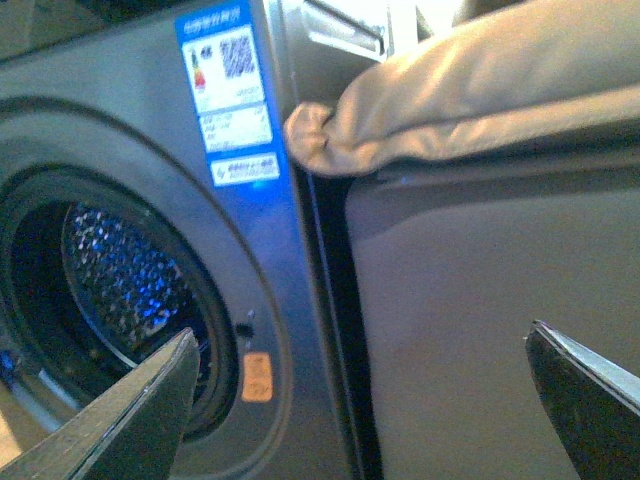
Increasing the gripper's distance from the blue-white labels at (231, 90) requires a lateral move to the right.
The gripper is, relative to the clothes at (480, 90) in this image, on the left.
